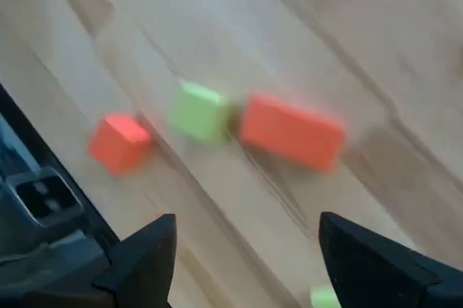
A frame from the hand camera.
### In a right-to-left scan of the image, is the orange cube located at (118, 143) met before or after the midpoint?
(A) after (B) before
A

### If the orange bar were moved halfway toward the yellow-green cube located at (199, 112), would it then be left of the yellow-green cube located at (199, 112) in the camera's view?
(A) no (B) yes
A

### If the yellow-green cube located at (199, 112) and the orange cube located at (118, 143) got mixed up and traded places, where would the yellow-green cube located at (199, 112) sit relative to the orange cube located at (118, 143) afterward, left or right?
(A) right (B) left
B

